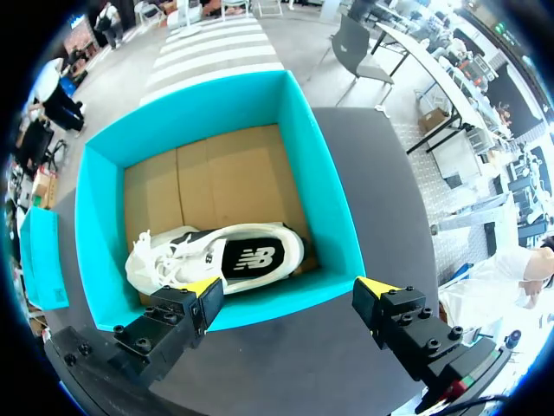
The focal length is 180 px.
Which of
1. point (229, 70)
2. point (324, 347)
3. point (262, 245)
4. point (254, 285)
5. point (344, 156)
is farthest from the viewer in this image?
point (229, 70)

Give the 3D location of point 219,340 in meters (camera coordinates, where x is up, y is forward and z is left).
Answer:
(-0.228, 0.253, 0.126)

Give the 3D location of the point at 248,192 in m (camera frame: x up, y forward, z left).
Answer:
(0.035, 0.306, 0.069)

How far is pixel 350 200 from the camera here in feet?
1.12

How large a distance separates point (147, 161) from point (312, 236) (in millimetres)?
361

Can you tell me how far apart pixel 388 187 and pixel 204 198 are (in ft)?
1.23

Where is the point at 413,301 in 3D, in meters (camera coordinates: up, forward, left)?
(-0.040, 0.061, -0.056)

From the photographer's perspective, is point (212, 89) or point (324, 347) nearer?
point (212, 89)

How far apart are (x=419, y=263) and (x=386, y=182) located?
212 mm

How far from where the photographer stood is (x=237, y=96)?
23.2cm

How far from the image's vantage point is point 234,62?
4.286 feet

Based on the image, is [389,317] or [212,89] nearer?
[389,317]

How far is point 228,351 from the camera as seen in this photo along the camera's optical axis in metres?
0.25

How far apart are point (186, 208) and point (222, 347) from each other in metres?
0.26

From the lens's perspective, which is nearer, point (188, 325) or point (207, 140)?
point (188, 325)

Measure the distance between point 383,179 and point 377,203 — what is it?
61mm

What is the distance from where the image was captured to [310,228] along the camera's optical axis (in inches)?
11.95

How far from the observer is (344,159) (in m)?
0.35

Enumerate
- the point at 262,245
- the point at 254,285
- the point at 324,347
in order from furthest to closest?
1. the point at 324,347
2. the point at 262,245
3. the point at 254,285

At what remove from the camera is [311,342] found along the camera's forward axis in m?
0.28

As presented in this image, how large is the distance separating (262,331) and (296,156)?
11.93 inches

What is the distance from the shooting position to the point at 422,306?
61 millimetres

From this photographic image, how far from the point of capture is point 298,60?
1427 millimetres
